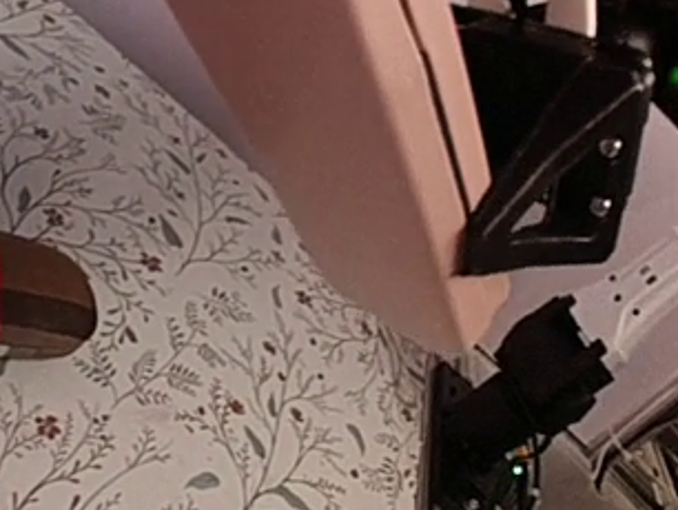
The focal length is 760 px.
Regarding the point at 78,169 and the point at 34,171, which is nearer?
the point at 34,171

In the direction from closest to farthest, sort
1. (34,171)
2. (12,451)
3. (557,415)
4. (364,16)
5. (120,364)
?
(364,16) < (12,451) < (120,364) < (34,171) < (557,415)

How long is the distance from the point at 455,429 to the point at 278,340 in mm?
179

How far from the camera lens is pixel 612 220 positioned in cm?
23.1

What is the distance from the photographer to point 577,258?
0.231 metres

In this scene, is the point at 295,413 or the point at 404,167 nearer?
the point at 404,167

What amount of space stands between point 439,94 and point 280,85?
0.126ft

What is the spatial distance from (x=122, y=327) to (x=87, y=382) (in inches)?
2.40

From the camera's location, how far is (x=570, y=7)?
0.237 meters

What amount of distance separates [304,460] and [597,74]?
0.330 metres

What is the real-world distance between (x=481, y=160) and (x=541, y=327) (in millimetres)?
419

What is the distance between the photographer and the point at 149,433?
0.387 m

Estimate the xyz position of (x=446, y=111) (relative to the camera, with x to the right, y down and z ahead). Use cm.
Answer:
(2.4, -3.1, 16.6)

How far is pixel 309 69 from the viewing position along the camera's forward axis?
162 mm

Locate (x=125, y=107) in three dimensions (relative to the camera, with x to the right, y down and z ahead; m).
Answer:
(-0.185, -0.129, 0.630)

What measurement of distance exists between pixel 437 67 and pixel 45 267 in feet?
0.865

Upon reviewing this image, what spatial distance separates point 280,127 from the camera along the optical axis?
0.190m

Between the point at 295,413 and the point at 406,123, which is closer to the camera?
the point at 406,123

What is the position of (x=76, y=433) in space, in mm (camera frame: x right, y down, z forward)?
(-126, 89, 347)

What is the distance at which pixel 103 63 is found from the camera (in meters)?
0.666

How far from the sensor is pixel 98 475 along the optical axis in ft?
1.114

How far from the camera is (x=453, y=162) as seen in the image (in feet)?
0.579

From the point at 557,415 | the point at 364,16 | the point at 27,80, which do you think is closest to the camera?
the point at 364,16
